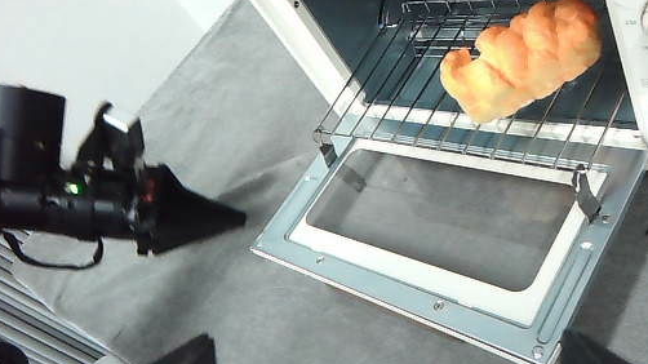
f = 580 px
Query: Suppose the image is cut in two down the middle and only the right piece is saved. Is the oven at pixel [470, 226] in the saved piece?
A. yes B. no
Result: A. yes
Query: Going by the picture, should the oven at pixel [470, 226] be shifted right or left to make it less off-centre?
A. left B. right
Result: A. left
